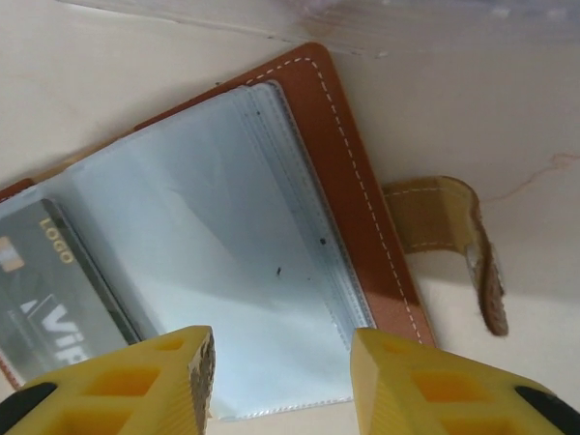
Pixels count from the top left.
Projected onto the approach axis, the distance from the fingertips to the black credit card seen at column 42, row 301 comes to 0.032 m.
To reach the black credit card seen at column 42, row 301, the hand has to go left.
